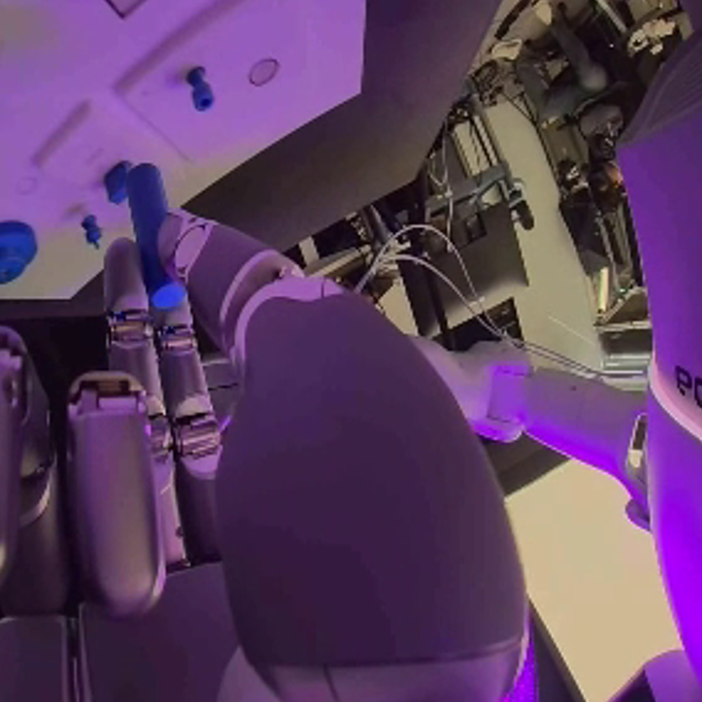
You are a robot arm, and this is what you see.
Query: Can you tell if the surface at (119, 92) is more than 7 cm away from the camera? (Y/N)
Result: Y
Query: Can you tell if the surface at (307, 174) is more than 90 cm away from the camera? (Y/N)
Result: N
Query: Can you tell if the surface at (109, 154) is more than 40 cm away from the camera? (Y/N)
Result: N
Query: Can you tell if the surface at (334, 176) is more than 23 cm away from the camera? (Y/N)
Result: Y
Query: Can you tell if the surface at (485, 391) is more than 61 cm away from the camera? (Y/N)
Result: N
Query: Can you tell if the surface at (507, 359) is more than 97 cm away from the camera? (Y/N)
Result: N
